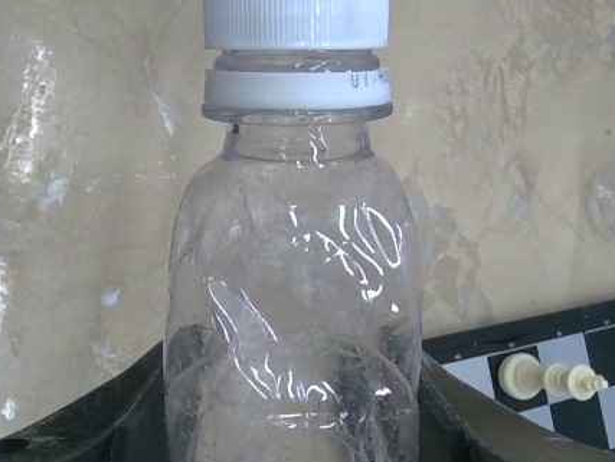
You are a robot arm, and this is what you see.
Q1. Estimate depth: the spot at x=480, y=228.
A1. 355 mm

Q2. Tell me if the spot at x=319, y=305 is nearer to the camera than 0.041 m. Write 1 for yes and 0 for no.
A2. 0

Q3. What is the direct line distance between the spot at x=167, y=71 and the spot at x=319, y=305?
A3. 258 mm

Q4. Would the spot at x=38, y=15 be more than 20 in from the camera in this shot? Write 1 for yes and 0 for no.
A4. 0

